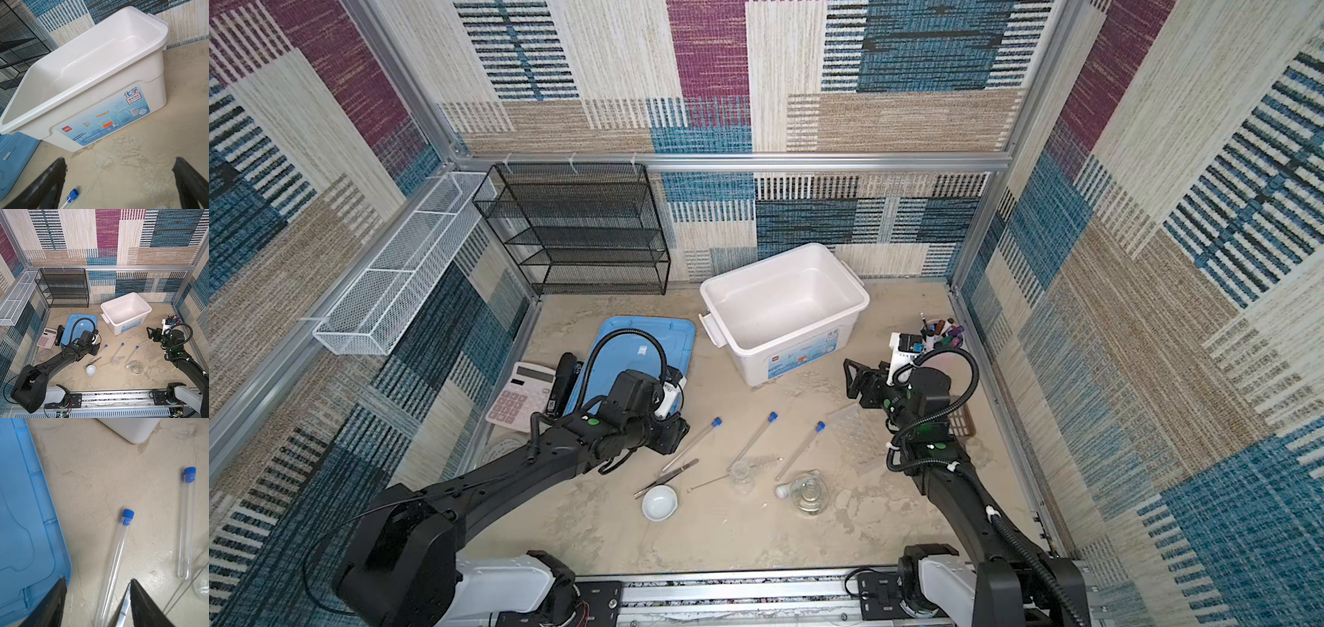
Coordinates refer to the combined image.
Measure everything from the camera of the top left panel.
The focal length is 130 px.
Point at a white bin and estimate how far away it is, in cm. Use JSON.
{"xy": [90, 102], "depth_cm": 22.7}
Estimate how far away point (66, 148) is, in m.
0.308
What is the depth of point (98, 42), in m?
0.375
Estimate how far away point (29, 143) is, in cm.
43.3
